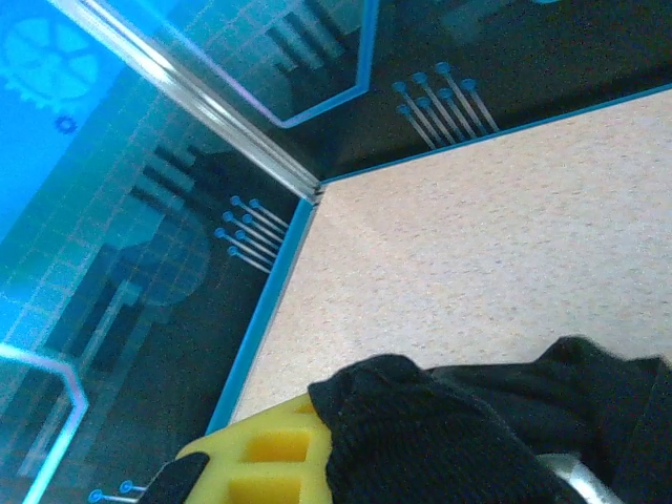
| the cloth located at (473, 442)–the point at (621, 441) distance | 0.283 m. |
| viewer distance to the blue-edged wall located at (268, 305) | 0.804 m. |
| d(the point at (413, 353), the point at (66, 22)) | 0.705 m. |
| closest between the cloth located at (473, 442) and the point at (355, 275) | The cloth located at (473, 442). |
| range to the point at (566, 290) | 0.419 m. |
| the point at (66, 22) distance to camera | 0.621 m. |
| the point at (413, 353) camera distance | 0.509 m. |
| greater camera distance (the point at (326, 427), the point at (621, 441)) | The point at (621, 441). |
